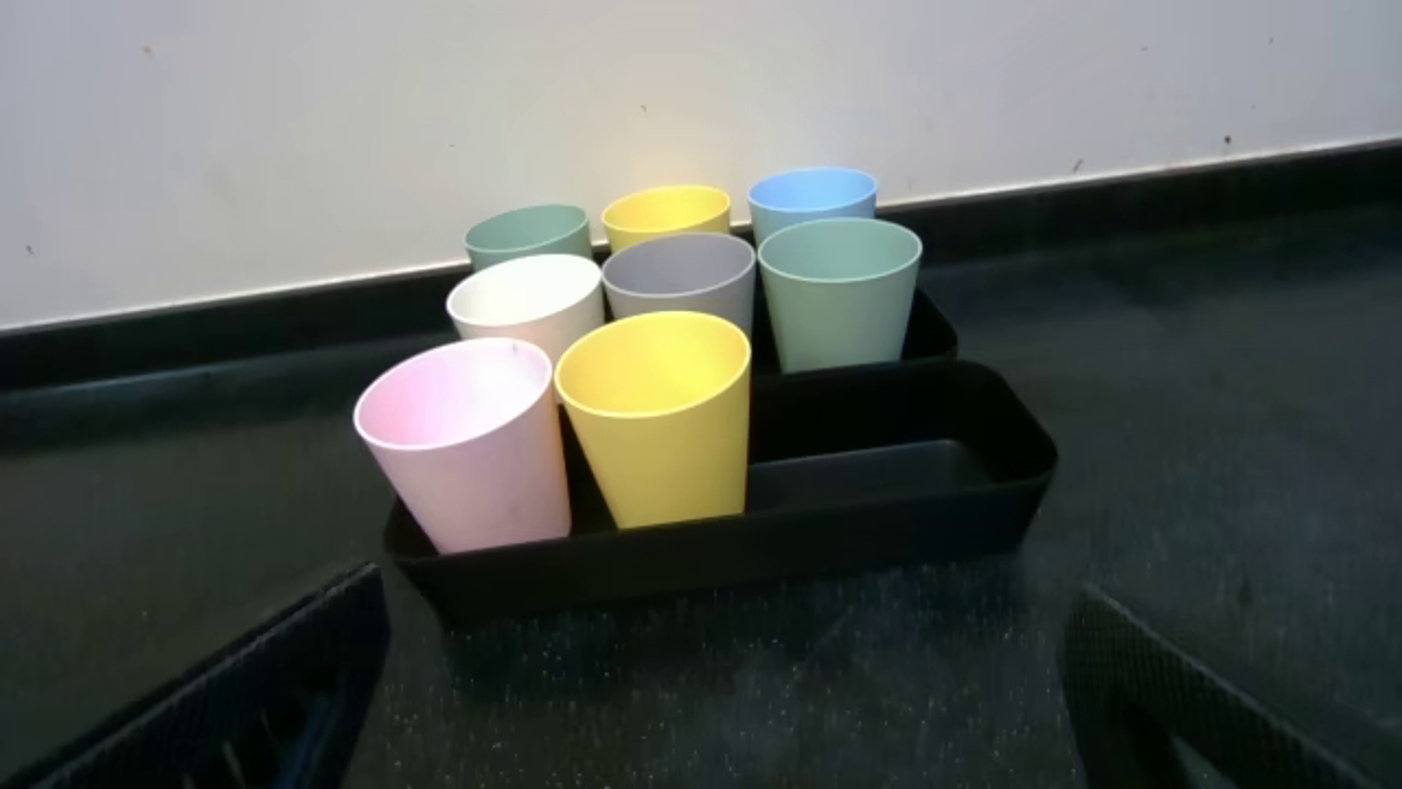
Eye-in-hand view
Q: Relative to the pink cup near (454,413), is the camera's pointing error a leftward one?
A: No
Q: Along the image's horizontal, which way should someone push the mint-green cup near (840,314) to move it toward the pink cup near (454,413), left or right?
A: Left
